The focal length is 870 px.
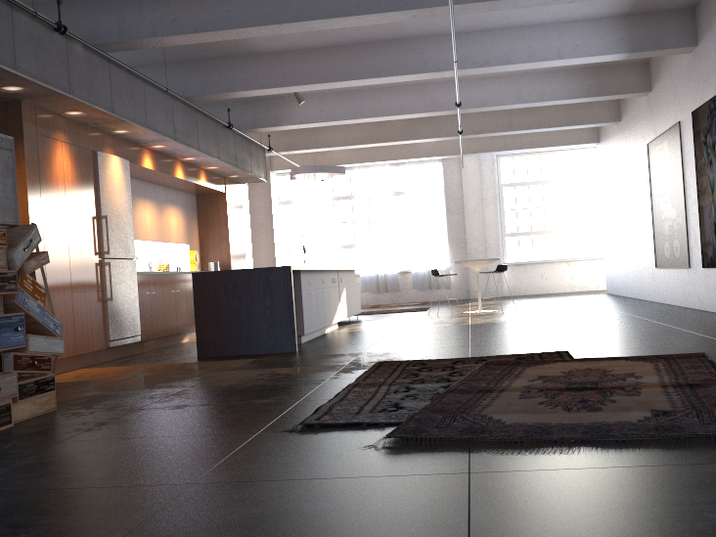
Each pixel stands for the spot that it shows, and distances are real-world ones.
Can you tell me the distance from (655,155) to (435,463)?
1180 cm

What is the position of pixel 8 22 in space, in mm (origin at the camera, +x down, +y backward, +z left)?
(-2065, -7295, 2943)

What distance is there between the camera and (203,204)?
15.4 meters

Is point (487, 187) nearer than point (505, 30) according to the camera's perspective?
No

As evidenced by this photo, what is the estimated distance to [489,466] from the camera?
341 centimetres

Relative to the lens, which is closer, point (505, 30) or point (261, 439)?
point (261, 439)

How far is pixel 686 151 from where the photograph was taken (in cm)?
1222

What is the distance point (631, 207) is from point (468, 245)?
265 inches

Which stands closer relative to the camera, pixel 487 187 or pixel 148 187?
pixel 148 187

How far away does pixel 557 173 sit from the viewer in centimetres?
2296

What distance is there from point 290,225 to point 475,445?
2010 cm

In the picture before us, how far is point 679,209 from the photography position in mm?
12802

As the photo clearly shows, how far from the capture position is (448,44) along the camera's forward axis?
11.7 m

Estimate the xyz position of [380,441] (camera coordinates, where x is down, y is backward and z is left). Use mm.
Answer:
(797, -3982, -102)

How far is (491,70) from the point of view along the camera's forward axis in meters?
11.9

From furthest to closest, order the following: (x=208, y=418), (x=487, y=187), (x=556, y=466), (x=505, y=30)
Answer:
1. (x=487, y=187)
2. (x=505, y=30)
3. (x=208, y=418)
4. (x=556, y=466)

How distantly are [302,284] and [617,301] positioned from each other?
7.47 metres

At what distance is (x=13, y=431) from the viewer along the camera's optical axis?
5168mm

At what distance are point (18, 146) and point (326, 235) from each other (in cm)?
1522

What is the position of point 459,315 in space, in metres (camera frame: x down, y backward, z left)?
(0.81, -14.94, -1.75)

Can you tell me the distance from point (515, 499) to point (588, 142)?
59.1ft

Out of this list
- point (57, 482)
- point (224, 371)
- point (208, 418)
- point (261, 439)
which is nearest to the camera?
point (57, 482)

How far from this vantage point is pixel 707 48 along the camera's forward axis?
427 inches
